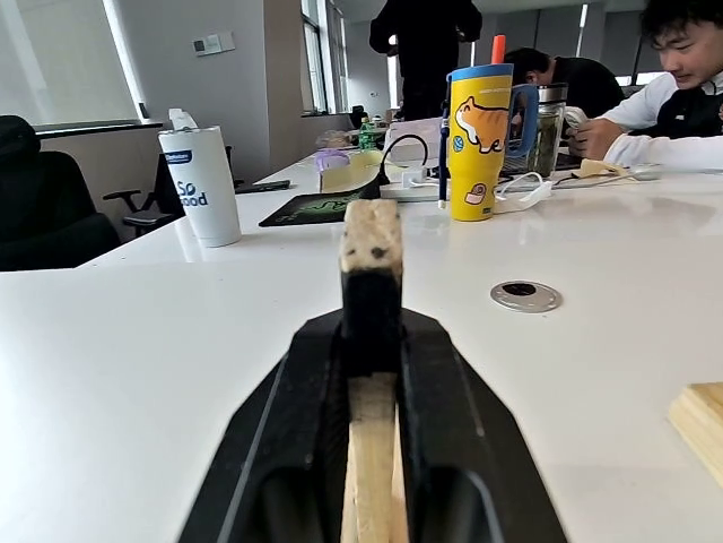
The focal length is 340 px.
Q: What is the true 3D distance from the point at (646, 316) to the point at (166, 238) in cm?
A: 59.3
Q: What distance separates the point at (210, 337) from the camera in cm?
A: 27.4
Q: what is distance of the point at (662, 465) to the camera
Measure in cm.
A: 14.9
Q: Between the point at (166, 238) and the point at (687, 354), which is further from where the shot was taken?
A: point at (166, 238)
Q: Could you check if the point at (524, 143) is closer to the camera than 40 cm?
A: nope
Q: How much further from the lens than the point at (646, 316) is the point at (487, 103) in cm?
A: 18.3
